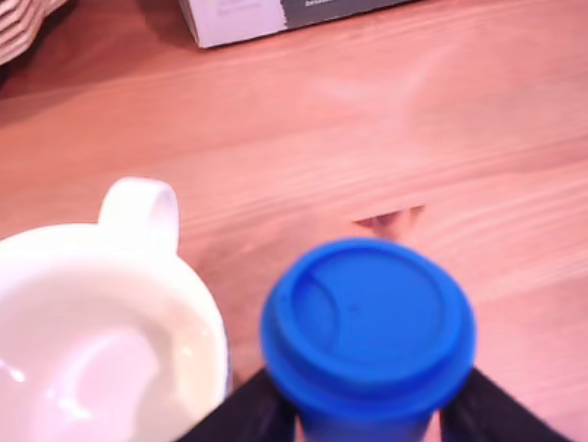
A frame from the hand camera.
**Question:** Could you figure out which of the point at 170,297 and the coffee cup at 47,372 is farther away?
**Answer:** The coffee cup at 47,372 is further away.

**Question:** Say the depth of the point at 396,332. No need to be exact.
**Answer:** Estimated at 10 centimetres.

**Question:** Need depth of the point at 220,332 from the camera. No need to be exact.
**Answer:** Its depth is about 17 centimetres.

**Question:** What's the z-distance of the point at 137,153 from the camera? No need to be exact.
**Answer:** The point at 137,153 sits about 28 centimetres away.

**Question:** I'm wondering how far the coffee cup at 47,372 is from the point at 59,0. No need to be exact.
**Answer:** Straight line: 16 centimetres.

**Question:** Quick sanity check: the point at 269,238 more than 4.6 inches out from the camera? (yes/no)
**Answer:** yes

